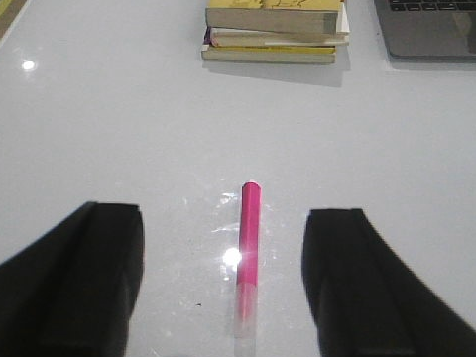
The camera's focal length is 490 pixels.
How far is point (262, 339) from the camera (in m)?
0.344
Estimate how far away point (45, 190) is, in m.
0.447
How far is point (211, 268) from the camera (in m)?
0.385
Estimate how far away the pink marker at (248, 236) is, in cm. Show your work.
True size: about 12.6 cm
Opposite edges: (245, 338), (251, 182)
Size in pixels = sqrt((251 - 245)^2 + (338 - 182)^2) = 156 px
Distance from the camera = focal length * true size / size in pixels = 490 * 12.6 / 156 = 39.6 cm
